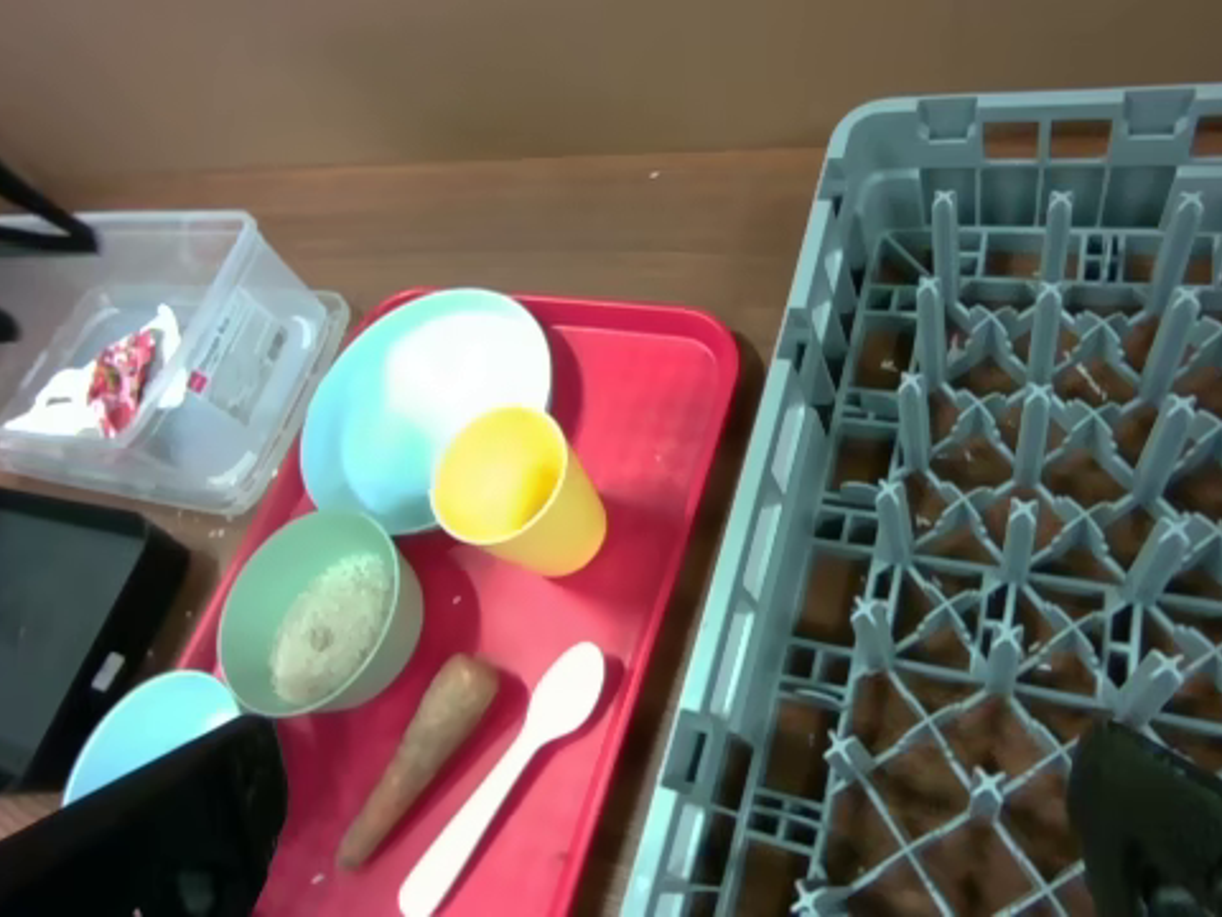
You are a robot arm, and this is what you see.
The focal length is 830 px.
(1) Which half of the photo could be discarded by mistake without losing the light blue bowl @ (179, 704), right or left?
Solution: Right
(2) If this photo were printed on thin paper, held up to a light and viewed from the back, on which side would the black tray @ (26, 582) be: right or left?
Solution: Right
(3) Which way should the camera pan to bring the black tray @ (26, 582) to the middle of the frame: left or right?
Solution: Left
(4) For someone facing the lens head-on, which arm, left or right, could reach the light blue bowl @ (179, 704) without crossing their body?
Solution: Right
